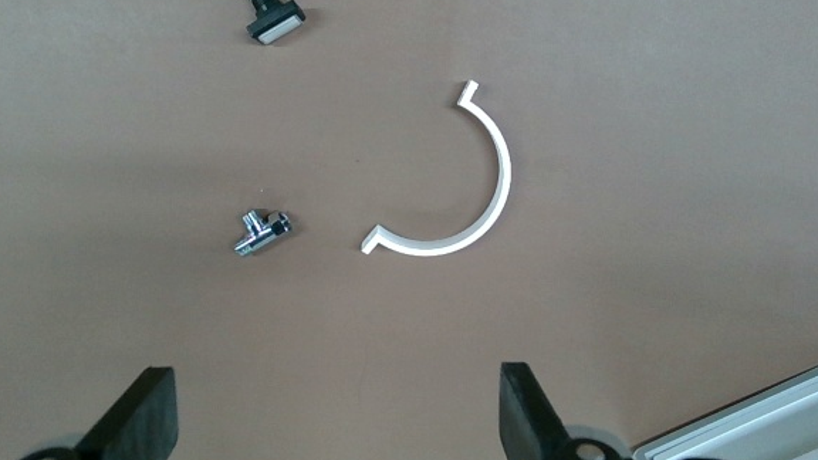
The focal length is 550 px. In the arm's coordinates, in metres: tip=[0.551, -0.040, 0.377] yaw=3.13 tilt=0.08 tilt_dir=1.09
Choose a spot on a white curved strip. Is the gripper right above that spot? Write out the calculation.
White curved strip: at (381, 234)
Spot straight below the gripper: (379, 169)
Error right in the picture ≈ 0.002 m
Error up in the picture ≈ -0.063 m
Picture right, in the arm's axes = (cos(yaw), sin(yaw)) = (cos(3.13), sin(3.13)) = (-1.000, 0.012)
Picture up, in the arm's axes = (-sin(yaw), cos(yaw)) = (-0.012, -1.000)
Move = error right × picture right + error up × picture up = 0.002 × (-1.000, 0.012) + (-0.063) × (-0.012, -1.000) = (-0.001, 0.063) m
Goal = tip + move = (0.551, -0.040) + (-0.001, 0.063) = (0.550, 0.023) m
Distance to move = √((-0.001)² + 0.063²) = 0.063 m
Lined up (within 0.02 m)? 0.063 ≥ 0.02, so no
